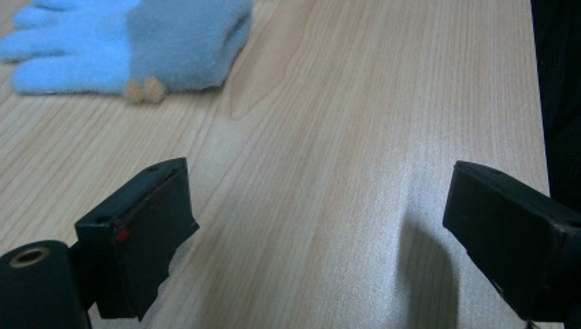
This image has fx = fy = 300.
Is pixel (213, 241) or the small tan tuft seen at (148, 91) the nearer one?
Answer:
Pixel (213, 241)
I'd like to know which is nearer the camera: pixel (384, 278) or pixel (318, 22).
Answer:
Pixel (384, 278)
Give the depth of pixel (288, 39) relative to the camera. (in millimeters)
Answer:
158mm
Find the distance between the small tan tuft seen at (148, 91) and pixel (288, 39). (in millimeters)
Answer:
75mm
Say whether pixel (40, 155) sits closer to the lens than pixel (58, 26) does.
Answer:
Yep
